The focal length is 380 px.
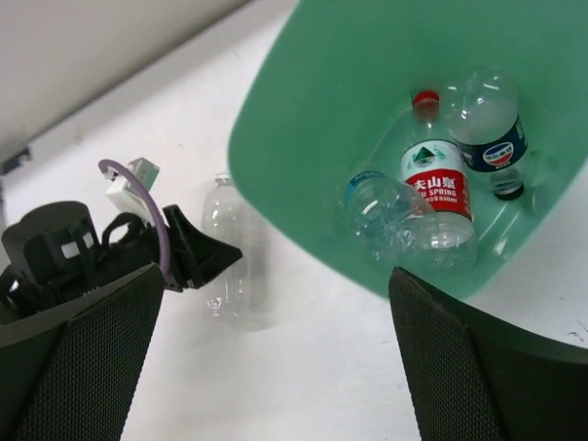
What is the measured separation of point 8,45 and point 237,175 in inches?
20.63

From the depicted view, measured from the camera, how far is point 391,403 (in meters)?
0.469

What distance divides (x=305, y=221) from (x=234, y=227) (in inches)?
11.62

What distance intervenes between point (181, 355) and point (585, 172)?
0.600m

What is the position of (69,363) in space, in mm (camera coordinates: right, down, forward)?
(-53, 34, 87)

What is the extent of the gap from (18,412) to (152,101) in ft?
2.254

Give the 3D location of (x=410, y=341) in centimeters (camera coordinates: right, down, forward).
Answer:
(3.7, 3.9, 12.2)

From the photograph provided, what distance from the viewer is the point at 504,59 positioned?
1.015 feet

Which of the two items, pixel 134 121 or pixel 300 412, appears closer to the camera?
pixel 300 412

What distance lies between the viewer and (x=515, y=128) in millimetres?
338

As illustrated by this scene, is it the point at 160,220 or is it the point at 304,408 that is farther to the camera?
the point at 304,408

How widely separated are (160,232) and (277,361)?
259 mm

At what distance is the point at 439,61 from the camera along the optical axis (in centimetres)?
38.3

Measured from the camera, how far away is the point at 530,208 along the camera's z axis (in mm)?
411

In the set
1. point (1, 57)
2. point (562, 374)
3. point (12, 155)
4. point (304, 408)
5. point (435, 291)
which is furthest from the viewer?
point (12, 155)

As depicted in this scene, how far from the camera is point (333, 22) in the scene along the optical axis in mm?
308

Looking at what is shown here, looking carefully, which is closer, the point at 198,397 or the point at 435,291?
the point at 435,291

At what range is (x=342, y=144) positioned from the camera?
0.434m

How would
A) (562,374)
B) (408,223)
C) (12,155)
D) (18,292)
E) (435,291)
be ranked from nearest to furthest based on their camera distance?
(562,374), (435,291), (408,223), (18,292), (12,155)

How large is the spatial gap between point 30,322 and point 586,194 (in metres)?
0.490

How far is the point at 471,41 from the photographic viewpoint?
320 millimetres

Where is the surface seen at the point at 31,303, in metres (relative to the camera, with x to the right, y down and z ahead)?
(-0.238, 0.075, 0.339)

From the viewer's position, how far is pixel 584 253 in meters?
0.400
